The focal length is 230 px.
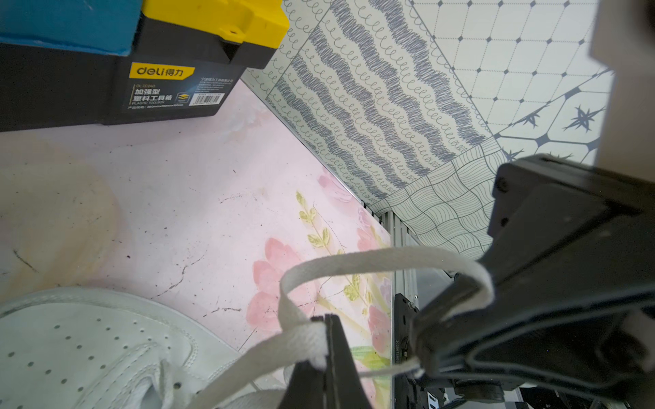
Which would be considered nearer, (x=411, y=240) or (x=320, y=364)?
(x=320, y=364)

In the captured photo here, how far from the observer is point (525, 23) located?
0.334m

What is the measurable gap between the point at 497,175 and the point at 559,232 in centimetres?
4.9

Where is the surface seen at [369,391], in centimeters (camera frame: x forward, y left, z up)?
(30.3, -6.2, -23.8)

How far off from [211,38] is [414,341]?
24.2 cm

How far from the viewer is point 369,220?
0.503m

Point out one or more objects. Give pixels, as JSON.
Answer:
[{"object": "flat white lace", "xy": [357, 256]}]

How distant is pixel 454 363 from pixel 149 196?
263 mm

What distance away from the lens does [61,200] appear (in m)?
0.178

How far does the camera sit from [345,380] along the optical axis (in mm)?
63

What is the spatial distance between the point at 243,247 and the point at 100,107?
177 mm

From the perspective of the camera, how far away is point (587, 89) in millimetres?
363

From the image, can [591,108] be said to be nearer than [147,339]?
No

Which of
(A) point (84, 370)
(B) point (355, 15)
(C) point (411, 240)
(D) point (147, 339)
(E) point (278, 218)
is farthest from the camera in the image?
(C) point (411, 240)

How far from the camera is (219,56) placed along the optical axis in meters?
0.221

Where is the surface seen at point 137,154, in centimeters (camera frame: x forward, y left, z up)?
(23.2, 18.7, 4.2)

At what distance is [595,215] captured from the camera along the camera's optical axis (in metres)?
0.078

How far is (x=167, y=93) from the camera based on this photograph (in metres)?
0.227
